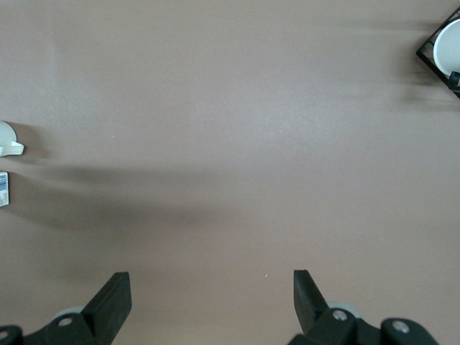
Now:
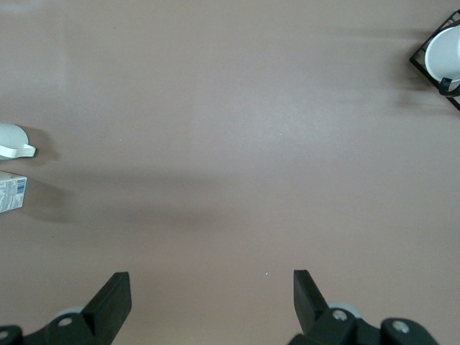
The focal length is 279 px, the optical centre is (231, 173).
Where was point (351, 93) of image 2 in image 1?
[354, 88]
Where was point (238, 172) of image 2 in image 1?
[237, 171]
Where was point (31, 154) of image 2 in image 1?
[20, 152]
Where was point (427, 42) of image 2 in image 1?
[435, 34]
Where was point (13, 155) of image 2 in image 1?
[0, 153]
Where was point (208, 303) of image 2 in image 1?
[205, 306]
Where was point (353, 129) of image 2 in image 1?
[357, 126]
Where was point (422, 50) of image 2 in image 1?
[430, 43]
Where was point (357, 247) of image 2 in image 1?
[360, 248]
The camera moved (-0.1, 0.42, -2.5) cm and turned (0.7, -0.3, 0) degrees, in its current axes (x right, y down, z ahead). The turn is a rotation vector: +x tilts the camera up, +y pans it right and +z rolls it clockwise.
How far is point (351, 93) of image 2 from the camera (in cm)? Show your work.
Same point in image 1: (354, 88)
Lens distortion: small
Without the rotation = (354, 88) rotated by (-0.7, 0.3, 0) degrees = (355, 92)
Disparity in x = 355 - 351 = 4 px, too small to triangulate
Depth ~ 58.2 cm
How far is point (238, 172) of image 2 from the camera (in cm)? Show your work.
Same point in image 1: (237, 171)
Lens distortion: small
Without the rotation = (237, 171) rotated by (-0.7, 0.3, 0) degrees = (238, 174)
Disparity in y = 174 - 172 = 2 px, too small to triangulate
Depth ~ 60.8 cm
